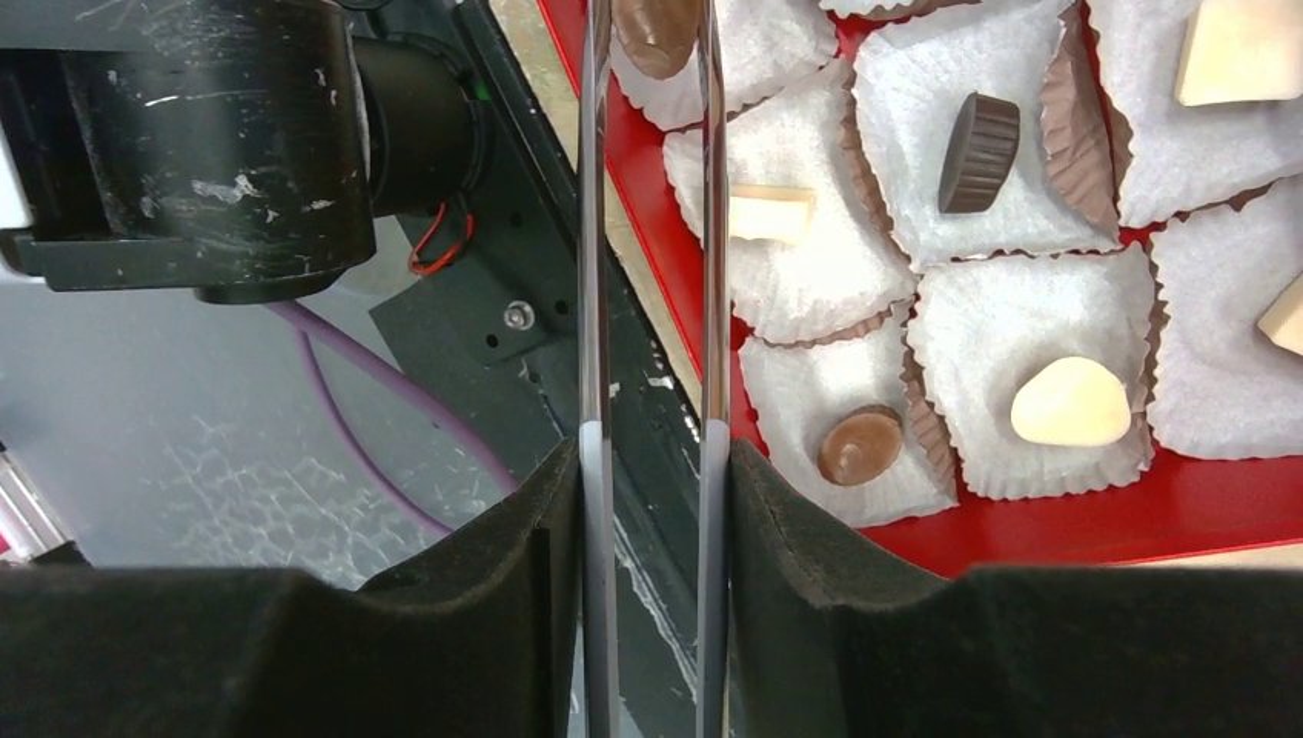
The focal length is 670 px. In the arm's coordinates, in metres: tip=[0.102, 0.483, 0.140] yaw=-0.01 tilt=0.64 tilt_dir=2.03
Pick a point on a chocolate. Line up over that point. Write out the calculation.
Chocolate: pixel (984, 137)
Going straight down, the gripper lands at: (754, 328)
Offset right in the picture ≈ 0.068 m
Offset up in the picture ≈ 0.068 m
Picture right, in the arm's axes = (cos(yaw), sin(yaw)) = (cos(-0.01), sin(-0.01)) = (1.000, -0.010)
Picture up, in the arm's axes = (-sin(yaw), cos(yaw)) = (0.010, 1.000)
Move = offset right × picture right + offset up × picture up = 0.068 × (1.000, -0.010) + 0.068 × (0.010, 1.000) = (0.069, 0.067) m
New position = tip + move = (0.102, 0.483) + (0.069, 0.067) = (0.171, 0.550) m
Distance to move = √(0.069² + 0.067²) = 0.096 m
Lined up before the move (within 0.02 m)? 0.096 ≥ 0.02, so no
